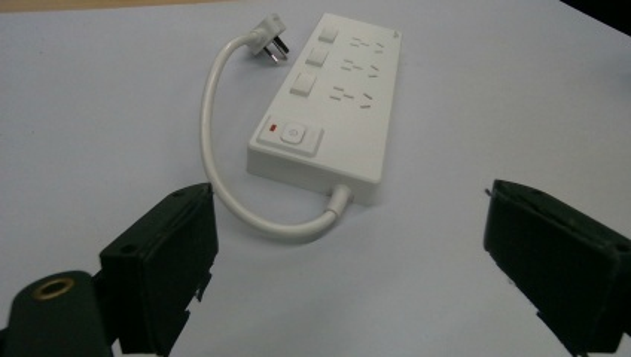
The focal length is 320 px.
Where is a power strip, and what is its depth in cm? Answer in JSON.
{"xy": [316, 146], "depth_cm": 20.4}
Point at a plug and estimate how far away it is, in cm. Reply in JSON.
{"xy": [270, 27], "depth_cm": 27.8}
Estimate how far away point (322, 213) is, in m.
0.204
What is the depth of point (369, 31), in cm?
32.2
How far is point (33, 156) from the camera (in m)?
0.201
